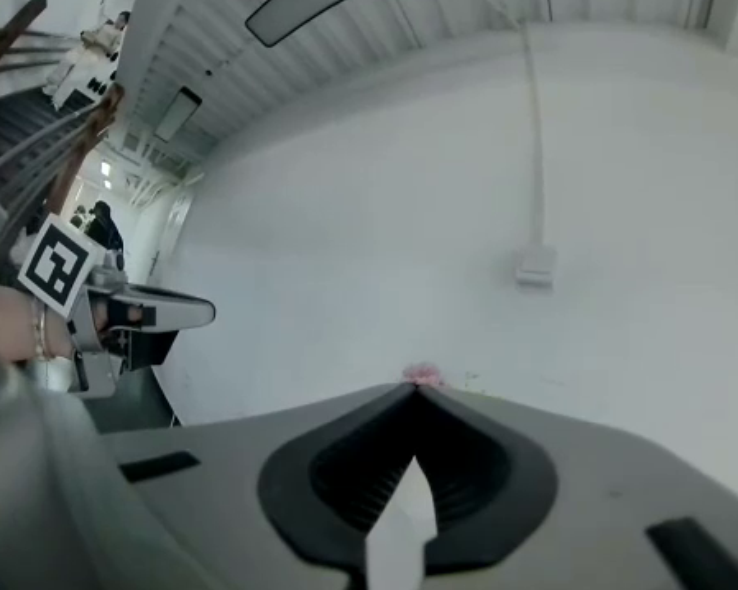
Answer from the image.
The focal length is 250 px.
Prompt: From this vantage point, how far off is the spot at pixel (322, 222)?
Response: 0.998m.

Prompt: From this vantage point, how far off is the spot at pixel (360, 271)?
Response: 0.829m.

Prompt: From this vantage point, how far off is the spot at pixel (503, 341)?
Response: 0.541m.

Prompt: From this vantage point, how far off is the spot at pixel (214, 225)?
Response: 1.739m.

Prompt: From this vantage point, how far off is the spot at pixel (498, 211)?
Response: 0.597m.

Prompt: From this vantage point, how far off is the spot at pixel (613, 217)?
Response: 0.411m.

